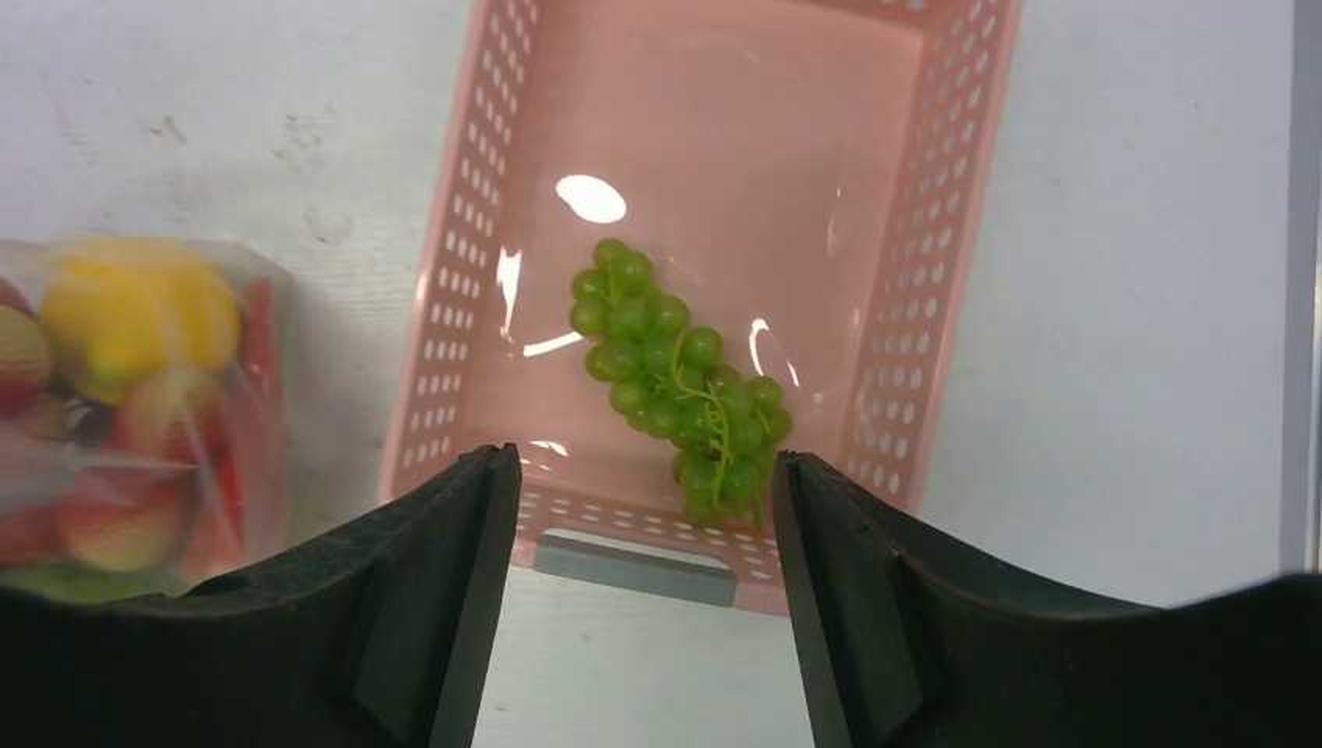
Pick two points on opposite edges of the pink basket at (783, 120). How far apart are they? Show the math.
Physical span ≈ 20.9 cm
Opposite edges: (431, 216), (956, 319)
Span in pixels = √((956 - 431)² + (319 - 216)²) = 535 px
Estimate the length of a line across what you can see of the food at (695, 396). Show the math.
Physical span ≈ 14.3 cm
Opposite edges: (594, 248), (761, 492)
Span in pixels = √((761 - 594)² + (492 - 248)²) = 296 px
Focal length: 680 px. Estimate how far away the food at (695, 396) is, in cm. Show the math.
Distance from the camera = focal length × physical span / span in pixels = 680 × 14.3 / 296 = 32.9 cm
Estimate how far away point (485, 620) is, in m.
0.123
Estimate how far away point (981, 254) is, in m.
0.353
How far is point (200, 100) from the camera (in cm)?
33.5
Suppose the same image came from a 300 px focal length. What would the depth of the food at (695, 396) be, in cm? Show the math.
Distance from the camera = focal length × physical span / span in pixels = 300 × 14.3 / 296 = 14.5 cm
